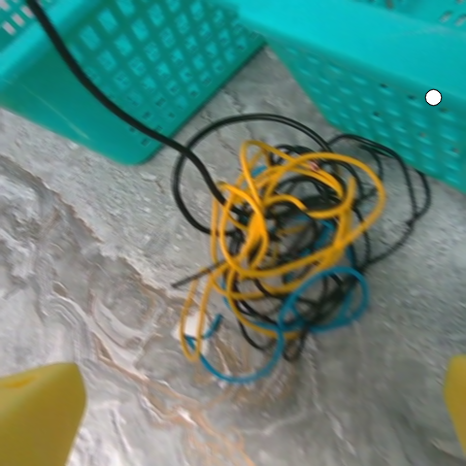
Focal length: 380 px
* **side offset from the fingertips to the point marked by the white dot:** 1.4 inches to the right.
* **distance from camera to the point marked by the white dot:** 3.0 inches.
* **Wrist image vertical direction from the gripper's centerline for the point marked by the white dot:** Up.
